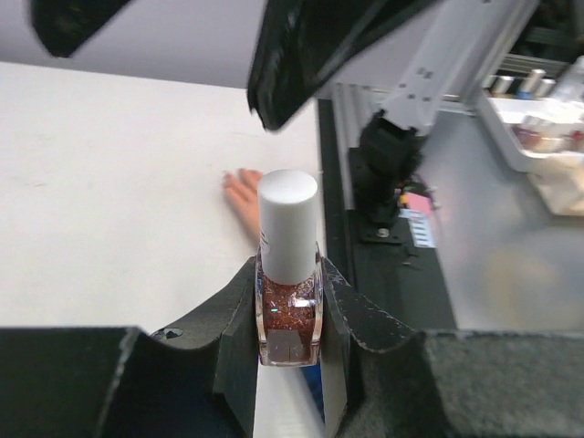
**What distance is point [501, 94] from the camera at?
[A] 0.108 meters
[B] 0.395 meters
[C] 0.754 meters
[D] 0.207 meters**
[C]

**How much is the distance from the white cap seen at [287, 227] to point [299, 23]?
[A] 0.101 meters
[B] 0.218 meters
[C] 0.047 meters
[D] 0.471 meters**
[C]

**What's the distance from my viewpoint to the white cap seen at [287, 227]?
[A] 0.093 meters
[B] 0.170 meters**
[A]

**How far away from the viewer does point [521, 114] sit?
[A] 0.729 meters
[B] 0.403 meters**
[A]

